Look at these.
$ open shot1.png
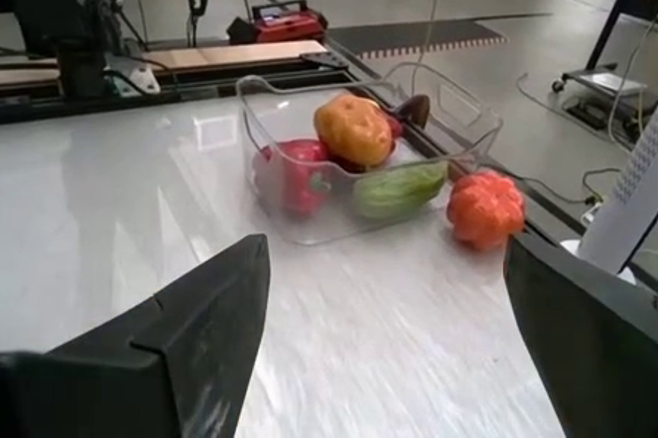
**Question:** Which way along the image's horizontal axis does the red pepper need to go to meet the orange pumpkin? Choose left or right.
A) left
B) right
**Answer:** B

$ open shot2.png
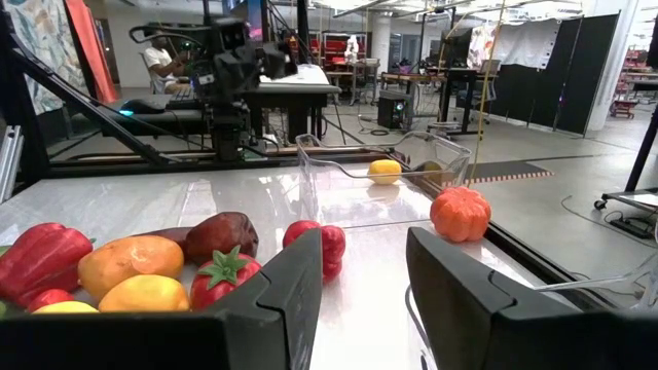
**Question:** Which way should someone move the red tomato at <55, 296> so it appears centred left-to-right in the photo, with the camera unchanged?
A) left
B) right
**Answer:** B

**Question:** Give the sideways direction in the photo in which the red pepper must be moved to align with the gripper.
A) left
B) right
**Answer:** B

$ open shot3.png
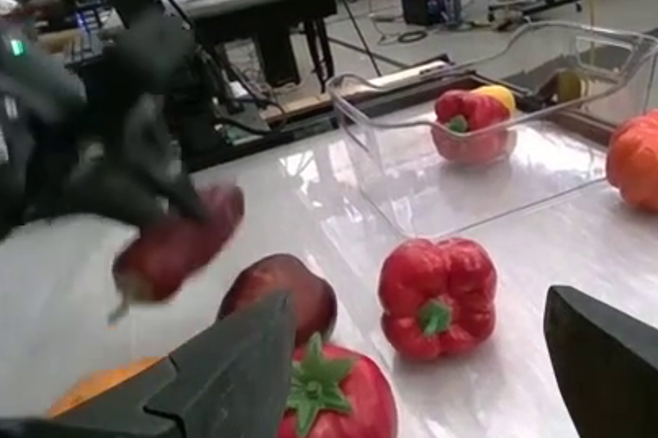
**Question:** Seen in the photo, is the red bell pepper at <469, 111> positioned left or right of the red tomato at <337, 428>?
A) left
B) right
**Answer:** B

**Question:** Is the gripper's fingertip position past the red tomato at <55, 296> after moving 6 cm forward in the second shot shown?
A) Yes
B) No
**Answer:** B

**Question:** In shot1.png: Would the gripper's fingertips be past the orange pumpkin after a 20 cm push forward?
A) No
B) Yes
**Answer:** A

